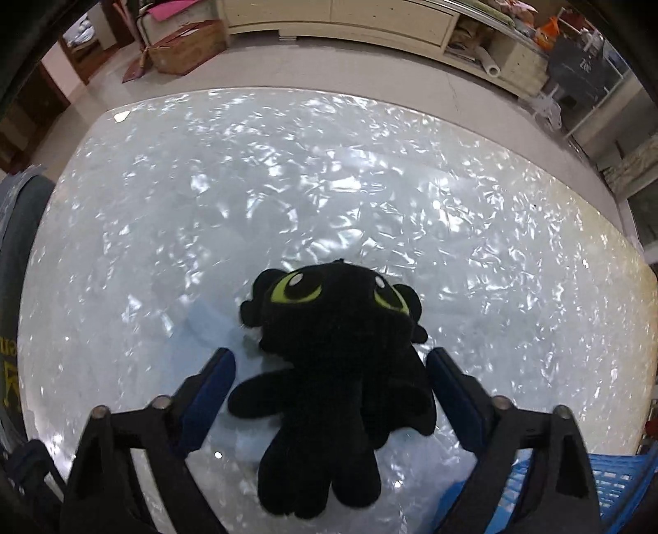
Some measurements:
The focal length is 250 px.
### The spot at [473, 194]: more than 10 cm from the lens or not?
Yes

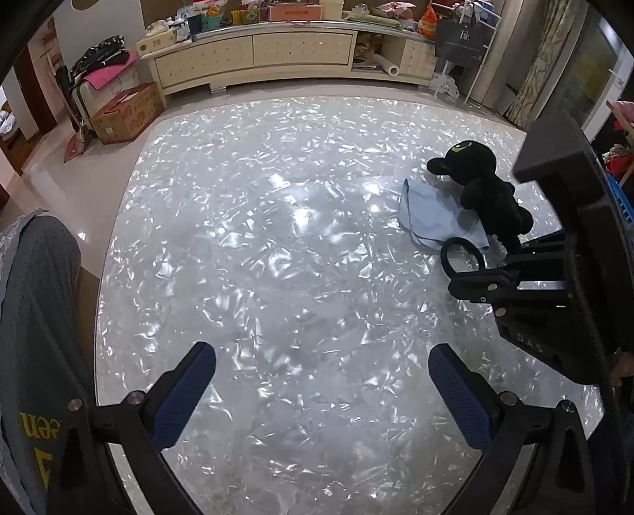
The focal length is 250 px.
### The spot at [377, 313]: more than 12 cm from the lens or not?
Yes

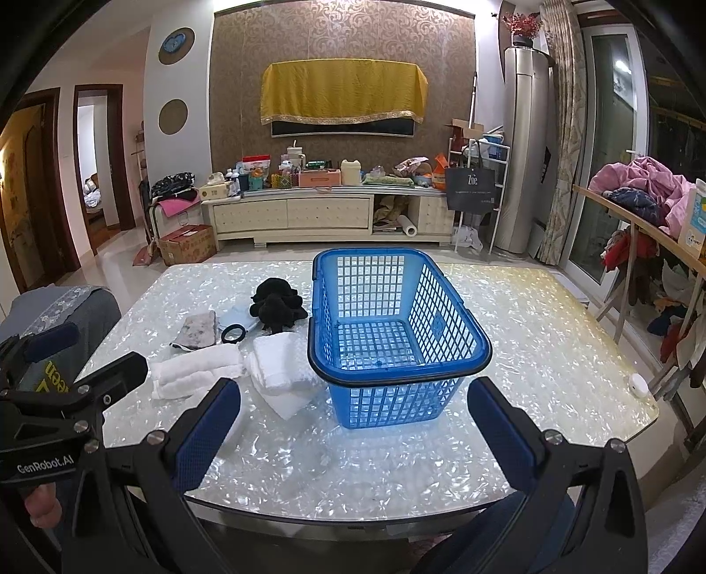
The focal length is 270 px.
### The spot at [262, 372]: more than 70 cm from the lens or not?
No

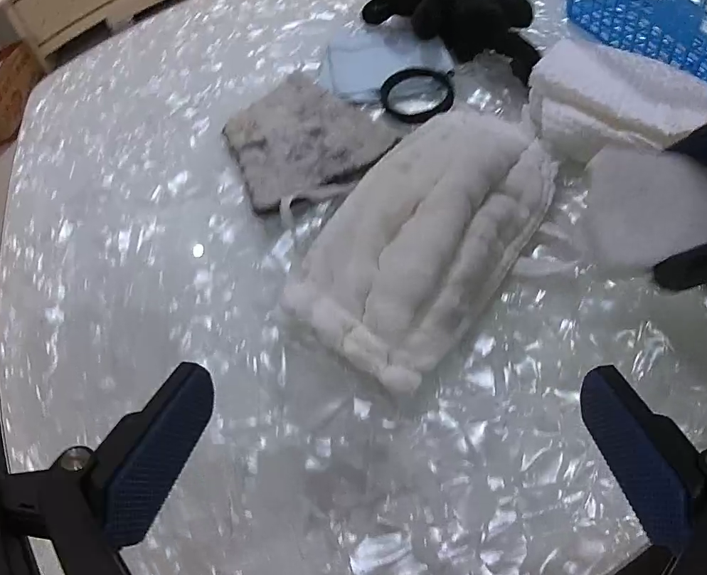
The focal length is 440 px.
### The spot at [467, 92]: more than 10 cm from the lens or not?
Yes

